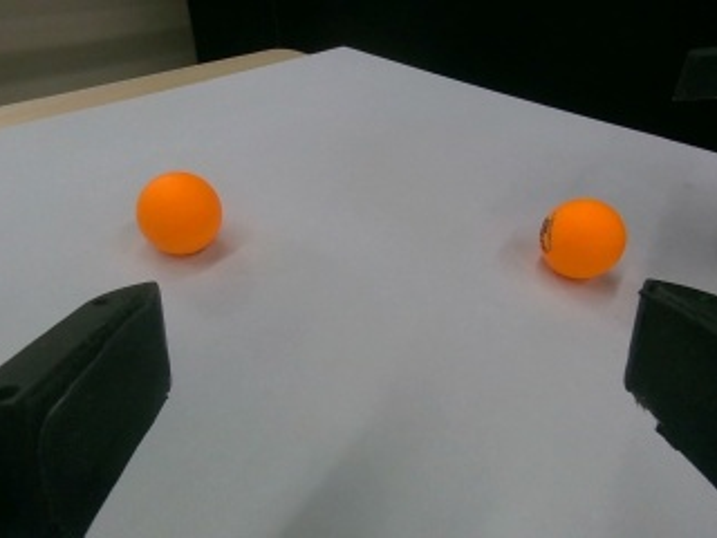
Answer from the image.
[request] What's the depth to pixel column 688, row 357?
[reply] 7.0 cm.
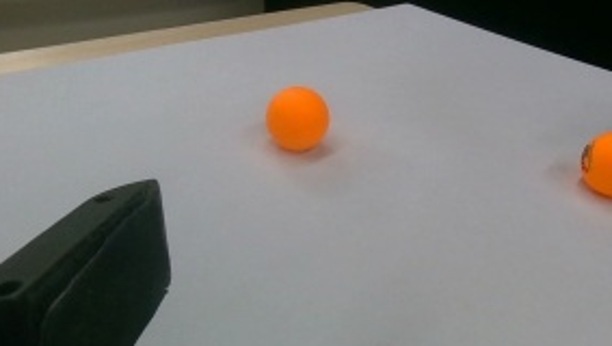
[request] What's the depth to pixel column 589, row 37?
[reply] 75.4 cm.
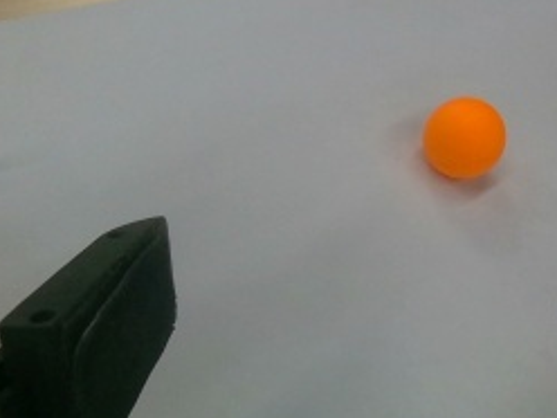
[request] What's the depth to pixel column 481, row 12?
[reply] 33.7 cm.
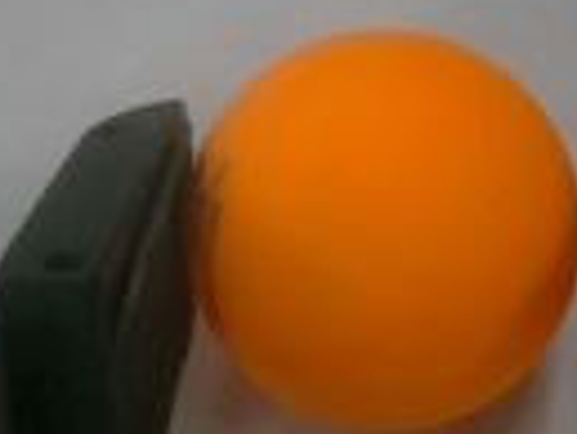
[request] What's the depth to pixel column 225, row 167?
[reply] 7.8 cm.
